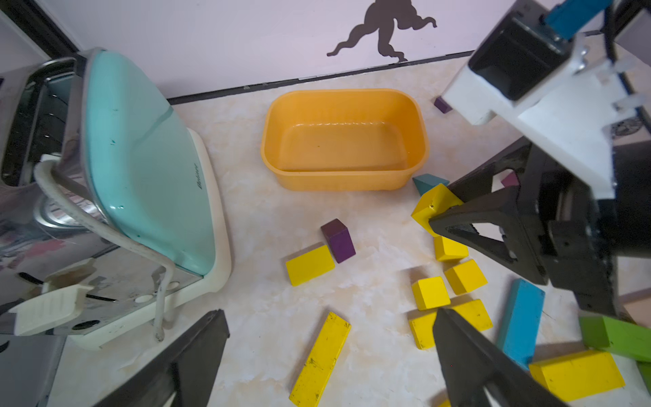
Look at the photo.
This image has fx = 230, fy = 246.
If the yellow block at (326, 349) were in the middle of the frame, which direction, right or left, would the camera turn to put the yellow cube at (430, 293) there instead?
a) right
b) left
a) right
With a horizontal ruler's zero at the left edge of the photo, which has the larger reading, the yellow block at (326, 349) or the yellow cube at (430, 293)?
a) the yellow cube
b) the yellow block
a) the yellow cube
